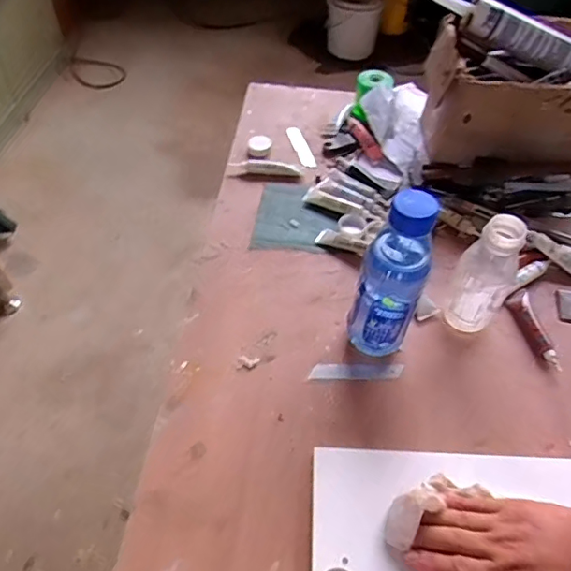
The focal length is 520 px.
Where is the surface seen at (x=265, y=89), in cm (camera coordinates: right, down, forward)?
(-3.4, -33.9, 90.7)

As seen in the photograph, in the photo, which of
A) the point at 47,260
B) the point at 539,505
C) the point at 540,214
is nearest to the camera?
the point at 539,505

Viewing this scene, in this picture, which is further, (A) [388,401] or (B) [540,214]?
(B) [540,214]

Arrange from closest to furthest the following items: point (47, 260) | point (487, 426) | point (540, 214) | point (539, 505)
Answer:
point (539, 505) < point (487, 426) < point (540, 214) < point (47, 260)

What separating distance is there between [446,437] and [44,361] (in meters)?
1.10

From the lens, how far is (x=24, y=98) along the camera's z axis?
6.348 ft

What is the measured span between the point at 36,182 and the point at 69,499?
1.05 metres

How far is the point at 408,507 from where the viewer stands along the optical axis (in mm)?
435

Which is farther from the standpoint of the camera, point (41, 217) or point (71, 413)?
point (41, 217)

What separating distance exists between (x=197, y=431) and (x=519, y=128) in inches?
23.58

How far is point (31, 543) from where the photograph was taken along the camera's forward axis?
1.09 metres

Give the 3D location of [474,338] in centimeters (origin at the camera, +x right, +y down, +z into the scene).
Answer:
(21.6, 6.0, 59.4)

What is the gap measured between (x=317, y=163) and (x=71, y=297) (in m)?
0.91

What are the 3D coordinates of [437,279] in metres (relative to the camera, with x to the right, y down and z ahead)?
(0.194, -0.008, 0.663)

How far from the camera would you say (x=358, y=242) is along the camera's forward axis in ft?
2.16

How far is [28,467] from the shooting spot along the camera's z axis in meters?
1.18

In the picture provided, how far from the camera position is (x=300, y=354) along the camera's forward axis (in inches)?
22.52

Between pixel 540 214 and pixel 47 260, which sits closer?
pixel 540 214

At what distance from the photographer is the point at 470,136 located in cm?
75.3

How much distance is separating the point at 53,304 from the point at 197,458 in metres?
1.08

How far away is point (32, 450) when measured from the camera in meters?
1.21

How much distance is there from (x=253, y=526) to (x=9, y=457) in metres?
0.95

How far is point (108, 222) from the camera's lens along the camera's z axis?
158.8 cm
